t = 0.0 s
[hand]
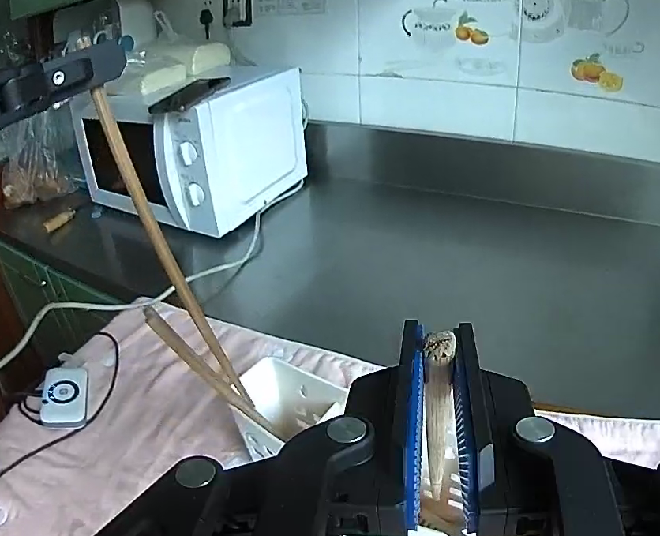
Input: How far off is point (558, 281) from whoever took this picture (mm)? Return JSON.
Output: {"value_mm": 687}
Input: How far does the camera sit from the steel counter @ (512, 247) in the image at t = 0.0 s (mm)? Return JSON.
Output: {"value_mm": 781}
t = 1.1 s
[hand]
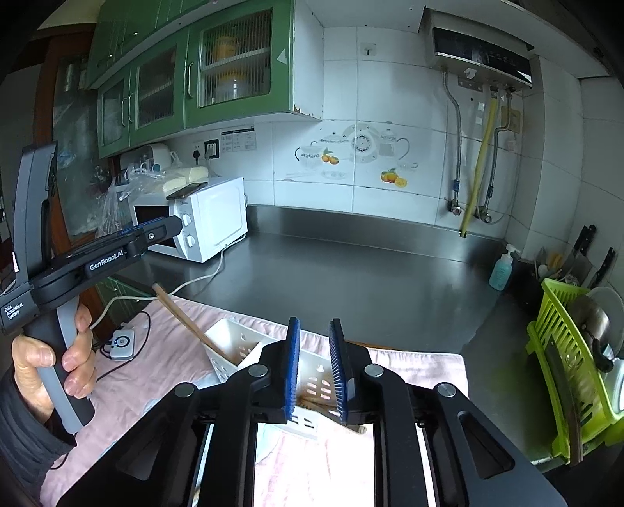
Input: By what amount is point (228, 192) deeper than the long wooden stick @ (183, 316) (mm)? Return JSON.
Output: {"value_mm": 563}
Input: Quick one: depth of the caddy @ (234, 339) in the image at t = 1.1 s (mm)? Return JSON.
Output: {"value_mm": 342}
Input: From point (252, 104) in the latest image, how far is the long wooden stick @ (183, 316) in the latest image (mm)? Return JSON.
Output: {"value_mm": 551}
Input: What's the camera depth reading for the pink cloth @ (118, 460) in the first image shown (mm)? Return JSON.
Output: {"value_mm": 469}
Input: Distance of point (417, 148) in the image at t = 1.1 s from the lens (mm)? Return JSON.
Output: {"value_mm": 725}
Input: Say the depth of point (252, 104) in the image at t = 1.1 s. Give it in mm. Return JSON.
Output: {"value_mm": 517}
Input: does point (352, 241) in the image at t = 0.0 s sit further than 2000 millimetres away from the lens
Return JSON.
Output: {"value": false}
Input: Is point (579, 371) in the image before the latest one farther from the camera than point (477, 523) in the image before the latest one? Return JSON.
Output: {"value": true}
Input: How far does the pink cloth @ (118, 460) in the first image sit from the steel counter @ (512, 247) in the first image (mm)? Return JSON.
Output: {"value_mm": 676}
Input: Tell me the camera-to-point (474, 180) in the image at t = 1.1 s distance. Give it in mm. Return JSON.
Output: {"value_mm": 683}
